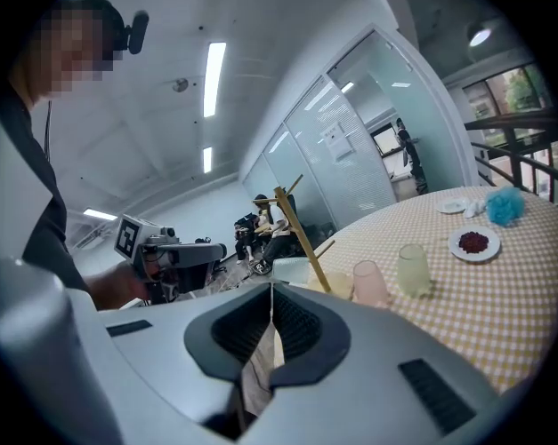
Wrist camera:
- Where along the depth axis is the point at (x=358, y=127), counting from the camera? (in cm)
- 136.3 centimeters
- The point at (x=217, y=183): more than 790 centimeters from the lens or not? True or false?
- False
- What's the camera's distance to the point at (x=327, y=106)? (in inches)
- 58.1 inches
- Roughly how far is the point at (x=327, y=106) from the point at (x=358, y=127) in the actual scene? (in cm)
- 55.3 centimeters
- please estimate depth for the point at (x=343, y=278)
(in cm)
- 38.1 centimeters
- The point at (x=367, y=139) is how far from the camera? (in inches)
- 53.7 inches
